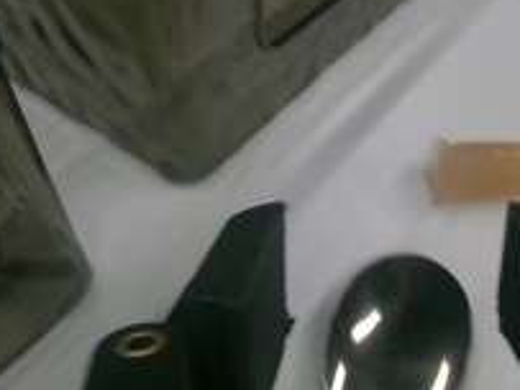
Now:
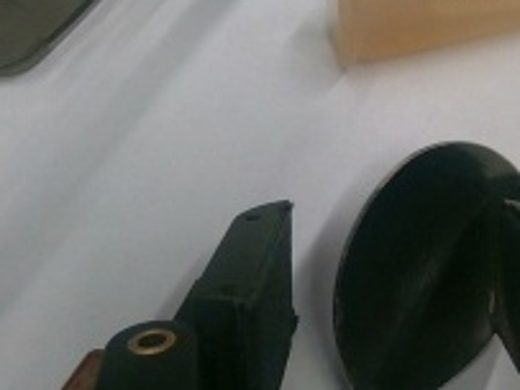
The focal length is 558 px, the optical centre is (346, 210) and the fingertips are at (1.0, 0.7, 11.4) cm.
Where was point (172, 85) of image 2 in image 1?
[308, 203]
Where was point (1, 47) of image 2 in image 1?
[189, 161]
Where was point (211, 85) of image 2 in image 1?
[337, 207]
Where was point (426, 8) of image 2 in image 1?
[506, 167]
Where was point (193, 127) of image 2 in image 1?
[322, 236]
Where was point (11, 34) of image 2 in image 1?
[195, 153]
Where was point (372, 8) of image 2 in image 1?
[465, 163]
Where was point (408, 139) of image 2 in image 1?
[486, 265]
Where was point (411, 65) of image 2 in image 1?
[489, 207]
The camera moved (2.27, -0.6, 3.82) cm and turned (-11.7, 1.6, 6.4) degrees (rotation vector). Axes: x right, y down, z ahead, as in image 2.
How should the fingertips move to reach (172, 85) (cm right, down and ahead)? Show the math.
Same point in image 1: (308, 203)
Lens distortion: small
With the camera's turn undone = (308, 203) rotated by (11.7, -1.6, -6.4) degrees = (284, 93)
Shift in x = 284 - 172 = 112 px
Pixels from centre = 284 - 346 = -62 px
Depth = (focal length × move right - pixels from centre × move ahead) / shift = (558 × 2.27 - (-62) × 3.82) / 112 = (1266.66 - (-236.84)) / 112 = 1503.5 / 112 = 13.4 cm
Right of the camera = (x - centre x) × depth / focal length = (172 - 346) × 13.4 / 558 = -4.2 cm
Down from the camera = (y - centre y) × depth / focal length = (85 - 210) × 13.4 / 558 = -3.0 cm
Offset = (right, down, depth) - fingertips = (-4.2, -3.0, 13.4) - (1.0, 0.7, 11.4) = (-5.2, -3.7, 2.0) cm
Between the fingers? no
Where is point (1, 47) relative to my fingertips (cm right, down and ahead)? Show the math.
Same point in image 1: (189, 161)
Lens distortion: small
With the camera's turn undone = (189, 161) rotated by (11.7, -1.6, -6.4) degrees = (155, 62)
Shift in x = 155 - 1 = 154 px
Pixels from centre = 155 - 346 = -191 px
Depth = (focal length × move right - pixels from centre × move ahead) / shift = (558 × 2.27 - (-191) × 3.82) / 154 = (1266.66 - (-729.62)) / 154 = 1996.28 / 154 = 13.0 cm
Right of the camera = (x - centre x) × depth / focal length = (1 - 346) × 13.0 / 558 = -8.0 cm
Down from the camera = (y - centre y) × depth / focal length = (47 - 210) × 13.0 / 558 = -3.8 cm
Offset = (right, down, depth) - fingertips = (-8.0, -3.8, 13.0) - (1.0, 0.7, 11.4) = (-9.0, -4.5, 1.6) cm
Between the fingers? no
